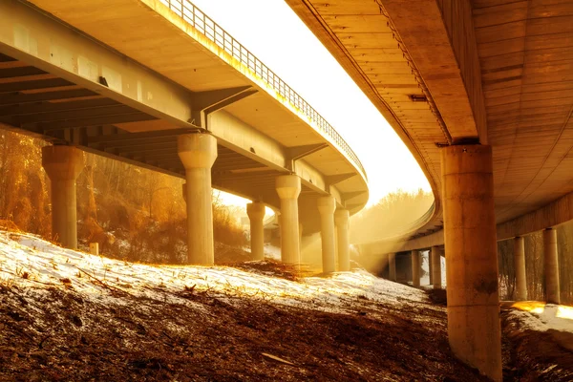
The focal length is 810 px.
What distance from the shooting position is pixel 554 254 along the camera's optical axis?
49156 mm

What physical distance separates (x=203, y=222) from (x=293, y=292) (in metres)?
10.4

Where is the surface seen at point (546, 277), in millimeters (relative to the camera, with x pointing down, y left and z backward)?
(5122, -15421, -48281)

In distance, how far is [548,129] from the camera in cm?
2334

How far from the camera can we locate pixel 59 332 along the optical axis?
11023mm

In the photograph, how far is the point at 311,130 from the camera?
43719 millimetres

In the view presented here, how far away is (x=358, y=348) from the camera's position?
16.2 meters

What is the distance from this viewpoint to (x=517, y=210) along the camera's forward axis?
50.7 meters

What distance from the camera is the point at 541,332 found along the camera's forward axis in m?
25.2

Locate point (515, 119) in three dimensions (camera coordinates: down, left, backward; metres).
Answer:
(-1.89, -6.06, -21.59)

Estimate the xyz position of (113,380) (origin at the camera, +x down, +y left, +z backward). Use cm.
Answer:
(222, 203, -955)

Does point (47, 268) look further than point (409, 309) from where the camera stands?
No

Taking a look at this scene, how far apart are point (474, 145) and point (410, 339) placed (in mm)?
4814

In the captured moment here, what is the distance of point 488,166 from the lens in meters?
19.4

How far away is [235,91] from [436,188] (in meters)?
11.1

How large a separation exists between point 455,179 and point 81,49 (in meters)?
12.7

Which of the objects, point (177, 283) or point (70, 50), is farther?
point (70, 50)

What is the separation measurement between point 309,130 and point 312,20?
33397 millimetres

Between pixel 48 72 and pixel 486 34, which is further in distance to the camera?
pixel 48 72

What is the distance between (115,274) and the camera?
57.0 feet

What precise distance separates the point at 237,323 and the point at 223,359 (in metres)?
3.49

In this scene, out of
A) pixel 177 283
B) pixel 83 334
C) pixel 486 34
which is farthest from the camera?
pixel 177 283

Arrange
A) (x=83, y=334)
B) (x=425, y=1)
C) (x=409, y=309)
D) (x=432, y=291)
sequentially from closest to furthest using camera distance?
(x=425, y=1), (x=83, y=334), (x=409, y=309), (x=432, y=291)
